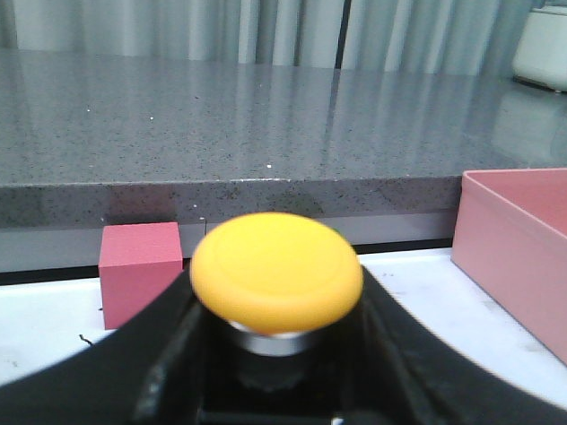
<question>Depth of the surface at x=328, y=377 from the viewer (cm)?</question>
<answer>10.5 centimeters.</answer>
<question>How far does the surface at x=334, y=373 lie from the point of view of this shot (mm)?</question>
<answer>105 millimeters.</answer>
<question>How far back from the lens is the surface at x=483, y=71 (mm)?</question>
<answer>1149 millimeters.</answer>
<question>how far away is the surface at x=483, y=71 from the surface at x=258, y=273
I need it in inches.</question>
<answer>48.8 inches.</answer>
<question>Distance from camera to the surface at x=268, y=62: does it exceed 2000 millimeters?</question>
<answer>Nope.</answer>
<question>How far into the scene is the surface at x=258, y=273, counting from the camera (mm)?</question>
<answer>95 millimeters.</answer>
